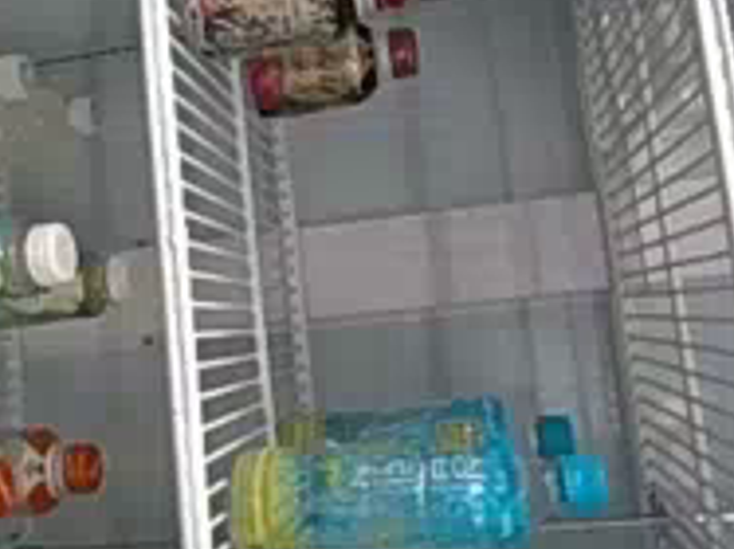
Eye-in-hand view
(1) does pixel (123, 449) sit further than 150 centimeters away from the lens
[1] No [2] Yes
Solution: 1
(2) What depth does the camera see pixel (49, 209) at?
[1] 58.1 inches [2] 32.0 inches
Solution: 2
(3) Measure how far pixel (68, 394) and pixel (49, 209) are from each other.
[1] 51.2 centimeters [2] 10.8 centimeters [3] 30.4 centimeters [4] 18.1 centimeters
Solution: 4
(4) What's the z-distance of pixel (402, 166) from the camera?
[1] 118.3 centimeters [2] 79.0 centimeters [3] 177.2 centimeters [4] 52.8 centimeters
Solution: 2
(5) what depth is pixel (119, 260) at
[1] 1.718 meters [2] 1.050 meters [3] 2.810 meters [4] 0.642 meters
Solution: 4
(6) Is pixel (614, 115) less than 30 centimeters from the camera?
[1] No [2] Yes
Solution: 1
